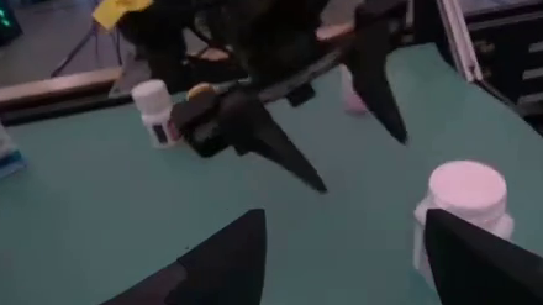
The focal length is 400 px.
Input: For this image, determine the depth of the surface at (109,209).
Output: 38.0 cm
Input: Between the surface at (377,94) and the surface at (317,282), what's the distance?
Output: 13.3 cm
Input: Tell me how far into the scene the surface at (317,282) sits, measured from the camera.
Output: 26.9 cm
